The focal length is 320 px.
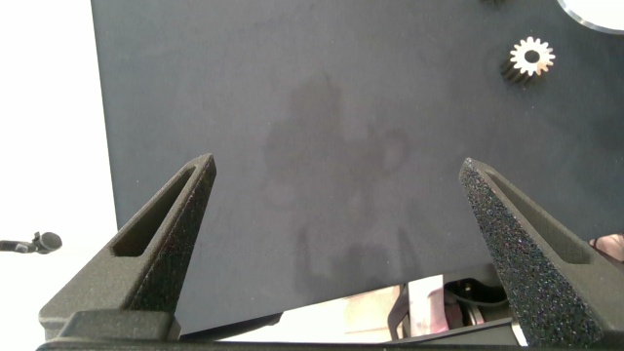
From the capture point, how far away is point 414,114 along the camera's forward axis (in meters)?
0.355

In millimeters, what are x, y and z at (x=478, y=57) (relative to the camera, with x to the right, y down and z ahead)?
(188, -133, 354)

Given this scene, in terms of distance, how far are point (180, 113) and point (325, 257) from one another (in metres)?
0.249

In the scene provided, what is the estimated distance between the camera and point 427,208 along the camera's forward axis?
0.339m

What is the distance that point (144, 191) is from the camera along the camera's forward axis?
15.15 inches

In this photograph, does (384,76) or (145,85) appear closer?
(384,76)

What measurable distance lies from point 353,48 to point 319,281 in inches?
10.70

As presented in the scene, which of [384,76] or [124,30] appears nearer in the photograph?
[384,76]

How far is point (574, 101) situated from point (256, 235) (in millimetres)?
373

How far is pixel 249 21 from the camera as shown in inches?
15.80

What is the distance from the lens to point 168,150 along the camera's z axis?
38.9 centimetres

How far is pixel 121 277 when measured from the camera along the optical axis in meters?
0.069

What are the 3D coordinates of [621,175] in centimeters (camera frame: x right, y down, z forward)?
(31.4, 0.1, 31.8)

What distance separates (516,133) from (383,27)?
191mm

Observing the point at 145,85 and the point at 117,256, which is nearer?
the point at 117,256

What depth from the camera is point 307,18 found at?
1.282 ft

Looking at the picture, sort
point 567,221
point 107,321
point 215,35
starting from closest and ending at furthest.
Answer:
1. point 107,321
2. point 567,221
3. point 215,35

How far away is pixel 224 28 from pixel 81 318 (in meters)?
0.413

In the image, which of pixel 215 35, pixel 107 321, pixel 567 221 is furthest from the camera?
pixel 215 35

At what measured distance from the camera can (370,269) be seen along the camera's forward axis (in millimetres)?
338

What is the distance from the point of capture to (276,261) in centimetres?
35.2

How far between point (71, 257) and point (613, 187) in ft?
2.005

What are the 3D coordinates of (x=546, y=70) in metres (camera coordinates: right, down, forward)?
(0.239, -0.106, 0.319)
